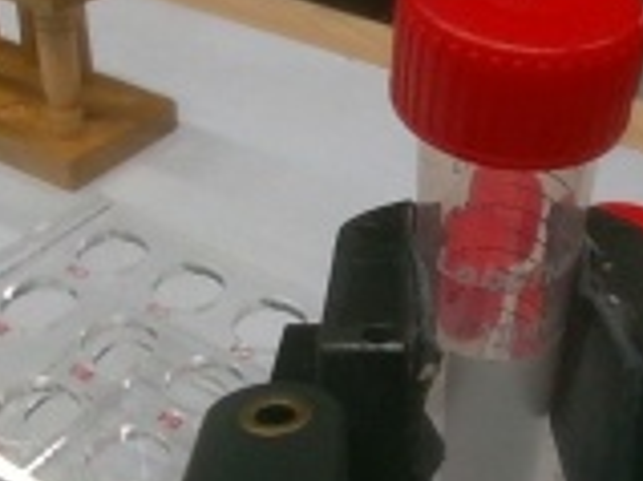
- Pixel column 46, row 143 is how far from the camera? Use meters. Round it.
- 0.37 meters
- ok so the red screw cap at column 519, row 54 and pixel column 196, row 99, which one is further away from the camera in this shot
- pixel column 196, row 99
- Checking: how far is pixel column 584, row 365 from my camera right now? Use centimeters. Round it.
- 8 centimeters
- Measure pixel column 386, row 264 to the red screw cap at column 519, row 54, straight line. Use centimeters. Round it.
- 4 centimeters
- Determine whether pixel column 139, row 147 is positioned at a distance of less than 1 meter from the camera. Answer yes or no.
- yes
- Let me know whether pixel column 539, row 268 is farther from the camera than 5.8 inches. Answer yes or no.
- no
